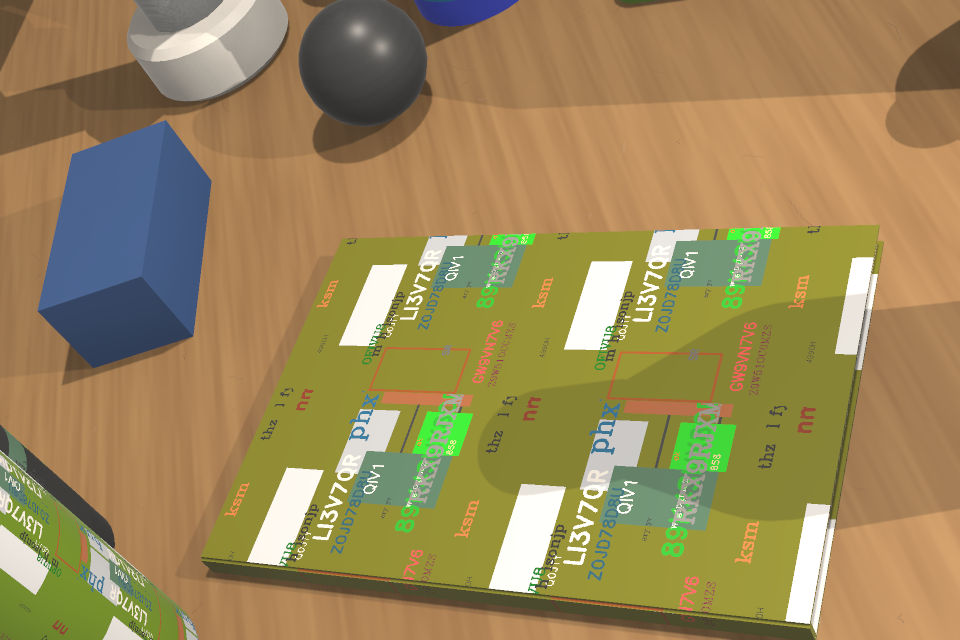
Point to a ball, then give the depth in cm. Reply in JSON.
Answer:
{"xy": [362, 61], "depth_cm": 57.9}

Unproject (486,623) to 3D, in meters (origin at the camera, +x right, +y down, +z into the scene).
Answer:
(0.002, 0.097, 0.438)

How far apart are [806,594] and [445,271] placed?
20.1cm

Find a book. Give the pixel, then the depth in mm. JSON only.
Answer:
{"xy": [568, 424], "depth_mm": 463}

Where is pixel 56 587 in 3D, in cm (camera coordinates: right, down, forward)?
(-12.5, 7.9, 40.5)

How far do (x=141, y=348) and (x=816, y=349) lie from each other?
28.9 cm

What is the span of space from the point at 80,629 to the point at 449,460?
0.13 m

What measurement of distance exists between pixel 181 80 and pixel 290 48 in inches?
2.23

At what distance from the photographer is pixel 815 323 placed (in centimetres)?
45.0

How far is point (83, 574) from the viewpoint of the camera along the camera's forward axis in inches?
16.41

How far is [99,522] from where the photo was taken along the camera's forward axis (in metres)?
0.52

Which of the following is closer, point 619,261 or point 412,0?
point 619,261

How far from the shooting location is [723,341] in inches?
18.11

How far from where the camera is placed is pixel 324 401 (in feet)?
1.68

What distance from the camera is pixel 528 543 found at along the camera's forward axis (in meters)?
0.44

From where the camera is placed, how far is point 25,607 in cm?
39.7

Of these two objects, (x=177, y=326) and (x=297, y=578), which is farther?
(x=177, y=326)

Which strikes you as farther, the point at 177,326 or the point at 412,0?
the point at 412,0

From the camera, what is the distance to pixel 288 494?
1.612 feet
